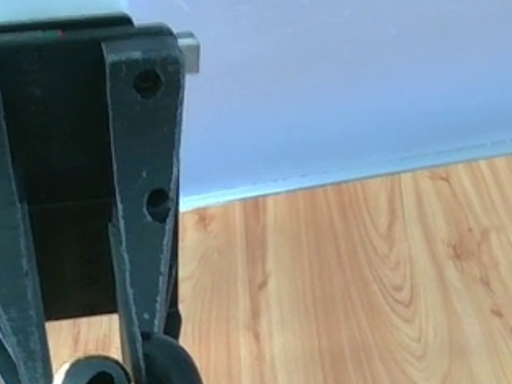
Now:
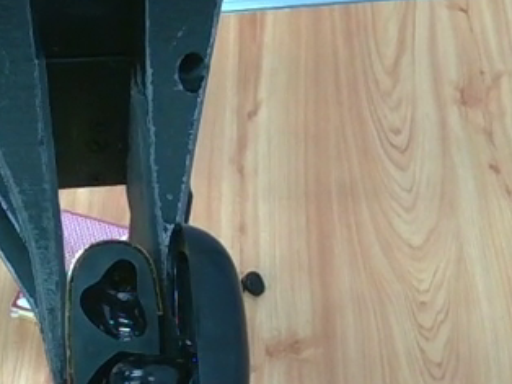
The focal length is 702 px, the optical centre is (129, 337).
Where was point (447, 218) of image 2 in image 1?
[459, 362]
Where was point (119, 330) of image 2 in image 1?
moved
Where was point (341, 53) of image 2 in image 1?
[338, 225]
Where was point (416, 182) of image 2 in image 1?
[424, 332]
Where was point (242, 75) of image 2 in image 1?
[249, 253]
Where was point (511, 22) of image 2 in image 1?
[489, 184]
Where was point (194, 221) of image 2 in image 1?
out of view
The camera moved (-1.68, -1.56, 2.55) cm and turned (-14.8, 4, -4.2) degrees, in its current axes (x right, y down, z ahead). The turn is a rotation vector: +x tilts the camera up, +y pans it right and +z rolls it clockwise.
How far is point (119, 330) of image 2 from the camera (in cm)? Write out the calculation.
Same point in image 1: it moved, so can't triangulate
Depth by eye ≈ 16.6 cm
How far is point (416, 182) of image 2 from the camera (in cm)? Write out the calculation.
Same point in image 1: (424, 332)
Lens distortion: small
Corrected for the turn = (424, 332) rotated by (14.8, -4, 4.2) degrees = (382, 169)
Parallax in x = 382 - 416 = -34 px
Pixels from centre = 382 - 129 = 253 px
Depth = (focal length * move right - pixels from centre * move ahead) / parallax = (702 * (-1.68) - 253 * 2.55) / (-34) = (-1179.36 - 645.15) / (-34) = -1824.51 / (-34) = 53.7 cm
